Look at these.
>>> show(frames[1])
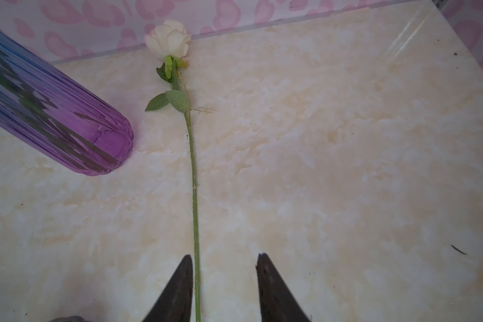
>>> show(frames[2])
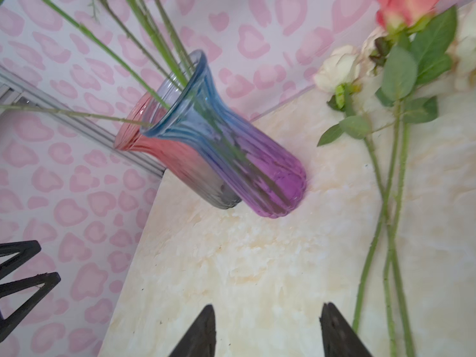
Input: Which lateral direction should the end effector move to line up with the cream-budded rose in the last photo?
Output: Right
